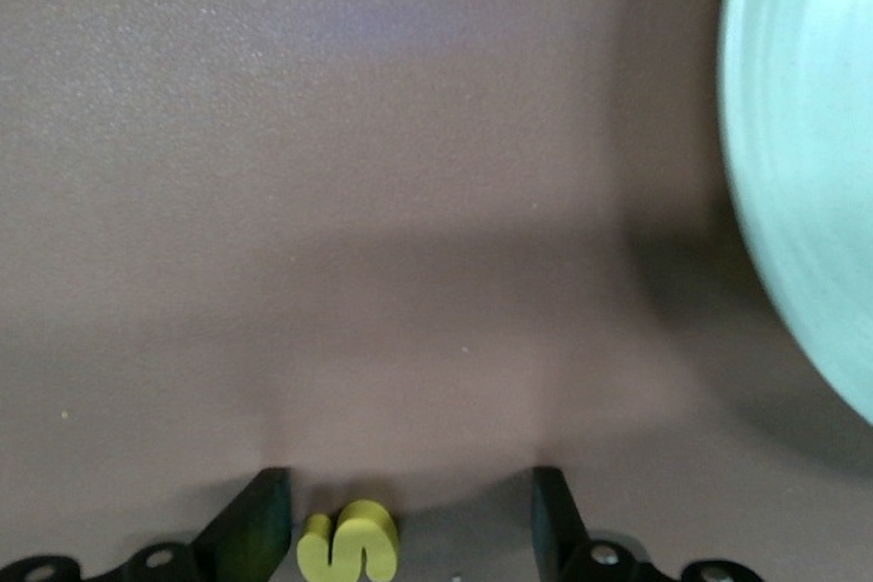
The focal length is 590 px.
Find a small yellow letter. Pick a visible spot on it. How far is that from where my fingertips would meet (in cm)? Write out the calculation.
Where the fingertips would meet: pixel (413, 493), depth ≈ 16.4 cm
Small yellow letter: pixel (365, 539), depth ≈ 14.3 cm
Ahead = object depth − fingertip depth = 14.3 − 16.4 = -2.1 cm
Right of the fingertips ≈ -1.0 cm
Down from the fingertips ≈ 0.4 cm
Straight-line distance = √(ahead² + right² + down²) = √((-2.1)² + (-1.0)² + 0.4²) = 2.4 cm
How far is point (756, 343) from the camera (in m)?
0.14
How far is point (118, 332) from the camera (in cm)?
14.1
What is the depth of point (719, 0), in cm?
12.9
